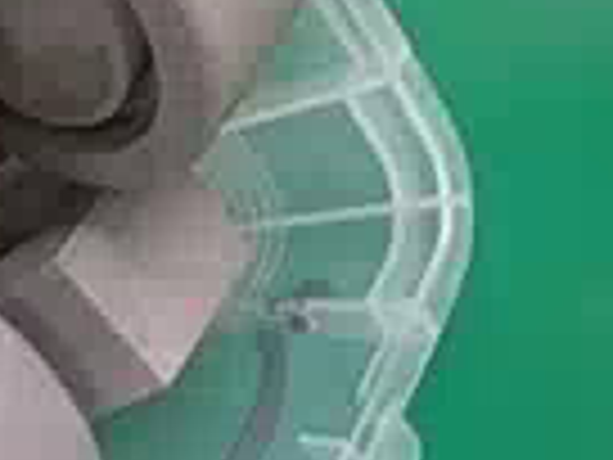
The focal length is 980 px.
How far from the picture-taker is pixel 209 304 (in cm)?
26.8

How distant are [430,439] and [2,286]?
29.6 cm

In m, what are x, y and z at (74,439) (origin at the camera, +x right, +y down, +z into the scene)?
(-0.053, 0.048, 0.215)

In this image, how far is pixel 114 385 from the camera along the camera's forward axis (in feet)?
0.828

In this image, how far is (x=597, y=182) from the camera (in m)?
0.637

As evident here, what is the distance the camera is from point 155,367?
0.249 metres

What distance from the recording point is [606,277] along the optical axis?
636 mm

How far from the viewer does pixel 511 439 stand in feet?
1.774

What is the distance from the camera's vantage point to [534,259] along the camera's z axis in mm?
577

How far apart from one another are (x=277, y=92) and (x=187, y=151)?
6.1 cm

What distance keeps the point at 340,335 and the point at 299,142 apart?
56 mm

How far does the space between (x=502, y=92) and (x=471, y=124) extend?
0.131ft

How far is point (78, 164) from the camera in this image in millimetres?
233

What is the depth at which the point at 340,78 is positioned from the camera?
259 mm

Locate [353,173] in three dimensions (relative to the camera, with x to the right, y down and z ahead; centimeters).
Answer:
(1.2, -1.5, 27.8)

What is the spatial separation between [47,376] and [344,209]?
0.351 feet

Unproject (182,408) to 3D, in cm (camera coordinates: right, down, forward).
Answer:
(-3.7, 5.2, 28.1)
